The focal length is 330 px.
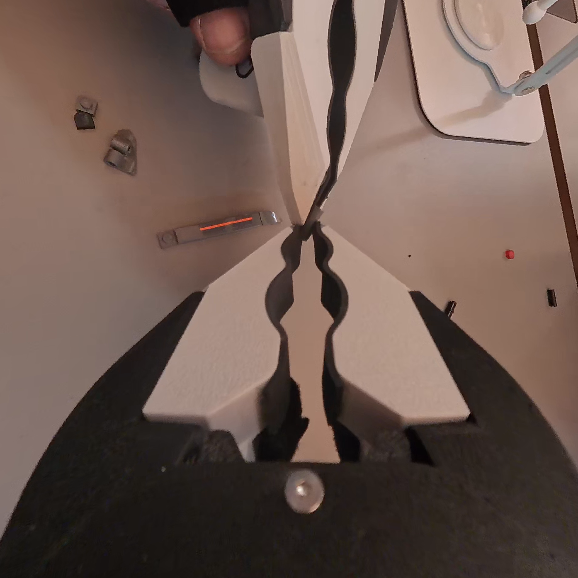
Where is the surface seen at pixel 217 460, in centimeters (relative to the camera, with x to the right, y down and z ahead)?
(-1.2, 2.8, 6.0)

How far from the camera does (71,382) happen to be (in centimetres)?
16.6

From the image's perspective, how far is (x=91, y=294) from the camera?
0.554 feet

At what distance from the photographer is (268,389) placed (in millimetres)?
72

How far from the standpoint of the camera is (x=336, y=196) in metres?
0.223

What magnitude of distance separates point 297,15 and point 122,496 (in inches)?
4.64

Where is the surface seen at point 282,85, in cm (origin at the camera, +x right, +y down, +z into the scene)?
(-0.2, -6.4, 9.8)

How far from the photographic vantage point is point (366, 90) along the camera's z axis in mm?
128

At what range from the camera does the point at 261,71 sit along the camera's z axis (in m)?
0.100

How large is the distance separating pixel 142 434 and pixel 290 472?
2.8 cm

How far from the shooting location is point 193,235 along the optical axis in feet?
0.601

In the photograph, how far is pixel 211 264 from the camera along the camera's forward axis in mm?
191

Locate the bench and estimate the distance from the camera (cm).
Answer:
[18, 292], 15.9 cm

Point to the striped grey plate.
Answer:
(218,227)

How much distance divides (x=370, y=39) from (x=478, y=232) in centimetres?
20.7

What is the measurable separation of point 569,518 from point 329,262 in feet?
0.246
